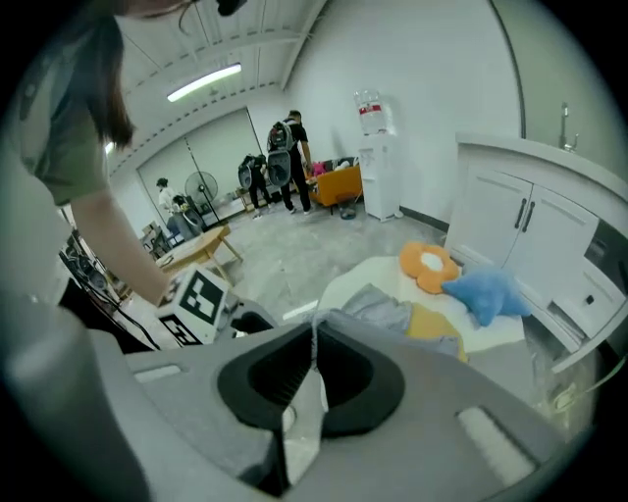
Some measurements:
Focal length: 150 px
Please compute the straight-line distance between the orange flower cushion at pixel x=430, y=264 and the surface at x=271, y=289.
[A] 22.6 inches
[B] 40.3 inches
[B] 40.3 inches

depth from camera for the surface at x=380, y=231
[A] 519.4 inches
[B] 242.9 inches
[C] 53.1 inches
[D] 113.6 inches
[C] 53.1 inches

Find the distance between the surface at x=271, y=289 and the camera.
[A] 29.0 inches
[B] 19.6 inches
[C] 43.0 inches
[C] 43.0 inches

Depth to the orange flower cushion at pixel x=430, y=264, please.
[A] 22.5 inches
[B] 11.0 inches
[A] 22.5 inches

What depth does the camera see the surface at x=396, y=267 at?
[A] 46.5 inches
[B] 26.3 inches
[B] 26.3 inches

Give the range difference of the surface at x=331, y=138 relative to the surface at x=389, y=171.
[A] 88.3 inches
[B] 21.3 inches
[C] 34.2 inches
[D] 54.9 inches
[C] 34.2 inches

Estimate depth: the surface at x=292, y=272.
[A] 12.8 inches
[B] 19.8 inches
[C] 30.6 inches
[D] 47.3 inches
[D] 47.3 inches

Kindly provide the distance between the surface at x=389, y=171 and the surface at x=380, y=231.
[A] 10.7 inches
[B] 16.0 inches
[C] 24.0 inches
[D] 35.9 inches
[C] 24.0 inches

